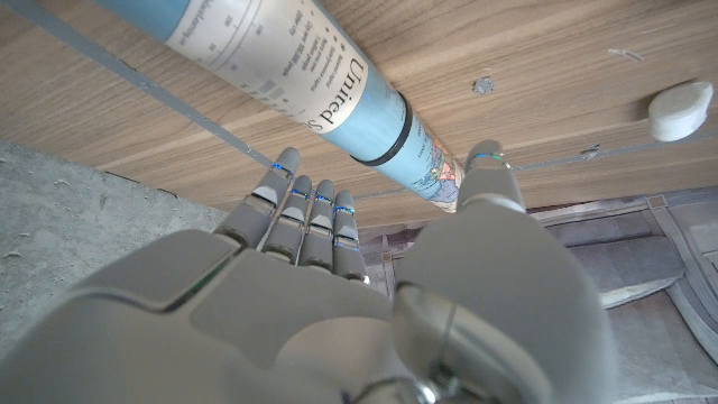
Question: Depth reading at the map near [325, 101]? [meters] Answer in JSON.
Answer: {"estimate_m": 0.150}

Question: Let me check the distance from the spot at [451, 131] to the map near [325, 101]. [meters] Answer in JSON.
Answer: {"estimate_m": 0.192}

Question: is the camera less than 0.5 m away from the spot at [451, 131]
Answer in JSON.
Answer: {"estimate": true}

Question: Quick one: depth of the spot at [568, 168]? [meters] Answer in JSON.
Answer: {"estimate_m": 0.402}

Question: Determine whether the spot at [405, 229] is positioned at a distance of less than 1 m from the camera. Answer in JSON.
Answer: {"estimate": true}

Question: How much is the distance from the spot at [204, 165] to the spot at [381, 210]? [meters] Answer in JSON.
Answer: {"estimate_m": 0.361}

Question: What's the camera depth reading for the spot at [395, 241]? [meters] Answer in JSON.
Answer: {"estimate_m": 0.723}

